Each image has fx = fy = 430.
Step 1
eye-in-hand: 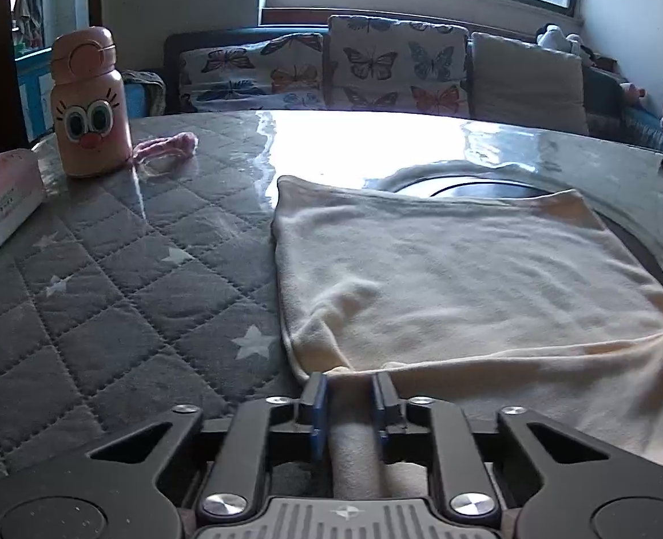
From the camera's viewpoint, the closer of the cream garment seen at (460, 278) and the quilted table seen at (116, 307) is the quilted table.
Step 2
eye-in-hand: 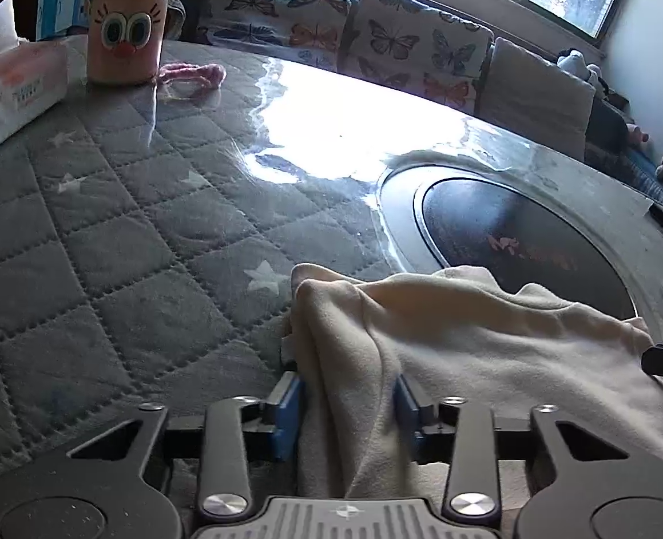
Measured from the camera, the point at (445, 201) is 0.361 m away.
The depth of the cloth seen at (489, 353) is 0.195 m.
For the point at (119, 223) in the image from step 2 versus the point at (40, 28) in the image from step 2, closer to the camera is the point at (119, 223) in the image from step 2.
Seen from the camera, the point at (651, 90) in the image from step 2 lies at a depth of 1.848 m.
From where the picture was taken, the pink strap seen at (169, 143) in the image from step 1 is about 0.408 m away.
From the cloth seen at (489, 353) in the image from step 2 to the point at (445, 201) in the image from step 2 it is 0.196 m.
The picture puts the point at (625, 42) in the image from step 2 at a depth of 2.053 m.
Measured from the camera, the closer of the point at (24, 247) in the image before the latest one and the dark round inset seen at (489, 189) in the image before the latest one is the point at (24, 247) in the image before the latest one.
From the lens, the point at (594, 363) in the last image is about 0.222 m away.
